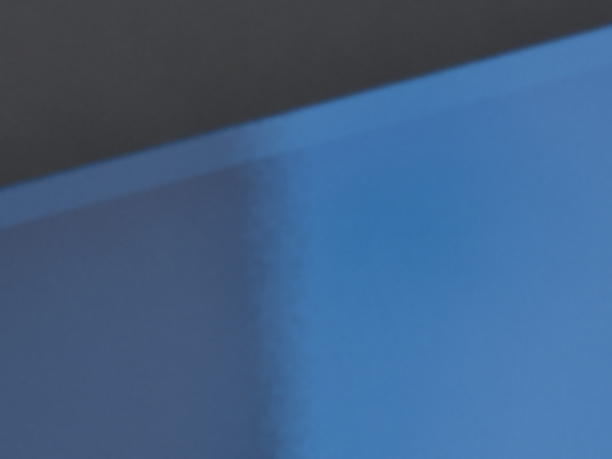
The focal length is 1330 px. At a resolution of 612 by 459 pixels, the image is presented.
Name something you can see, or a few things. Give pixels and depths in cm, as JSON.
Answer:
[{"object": "tray", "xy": [343, 438], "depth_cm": 33.7}]

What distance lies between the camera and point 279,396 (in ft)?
1.105

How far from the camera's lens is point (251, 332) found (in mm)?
335

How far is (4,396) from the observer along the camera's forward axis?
0.342 metres

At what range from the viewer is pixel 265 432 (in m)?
0.338

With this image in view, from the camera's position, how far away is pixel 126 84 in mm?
332

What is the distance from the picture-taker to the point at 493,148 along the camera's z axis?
1.062 ft

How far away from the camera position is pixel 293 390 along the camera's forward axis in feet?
1.103
